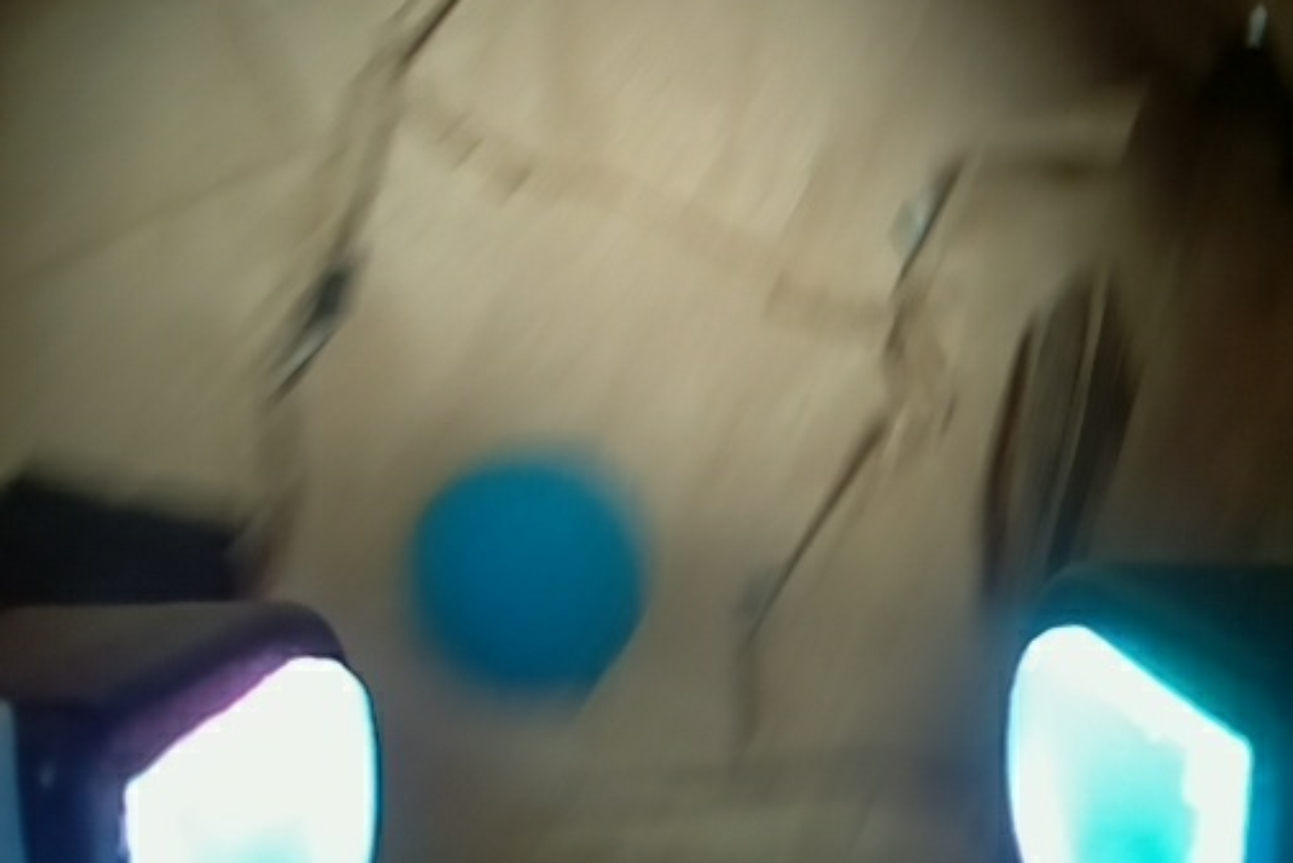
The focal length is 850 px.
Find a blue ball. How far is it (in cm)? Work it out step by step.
Pixel: (528, 562)
Opposite edges: (528, 457), (528, 690)
Span in pixels = 690 − 457 = 233 px
True span ≈ 4.6 cm
Distance = focal length × true span ÷ span in pixels = 850 × 4.6 ÷ 233 = 16.8 cm
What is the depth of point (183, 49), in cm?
15.1
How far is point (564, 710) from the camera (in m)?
0.166
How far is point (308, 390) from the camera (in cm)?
15.6
